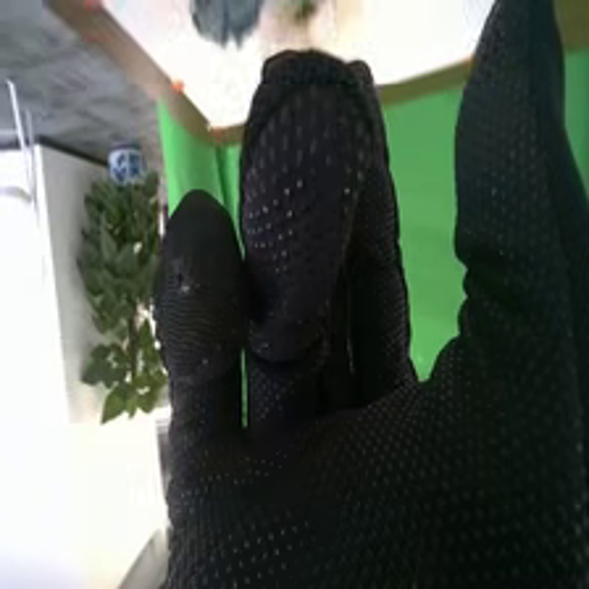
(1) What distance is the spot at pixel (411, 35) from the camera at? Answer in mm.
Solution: Approximately 239 mm.
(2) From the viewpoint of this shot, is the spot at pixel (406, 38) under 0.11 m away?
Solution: No.
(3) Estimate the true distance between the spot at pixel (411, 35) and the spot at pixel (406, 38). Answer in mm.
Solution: Approximately 4 mm.
